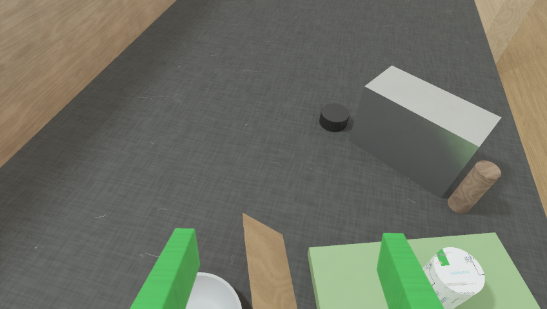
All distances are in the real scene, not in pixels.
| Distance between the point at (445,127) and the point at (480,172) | 6.1 cm |
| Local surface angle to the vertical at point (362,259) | 90° |
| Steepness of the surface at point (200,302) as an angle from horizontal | 4° |
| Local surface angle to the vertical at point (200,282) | 37° |
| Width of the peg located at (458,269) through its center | 4.3 cm |
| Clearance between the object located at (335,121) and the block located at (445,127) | 1.9 cm |
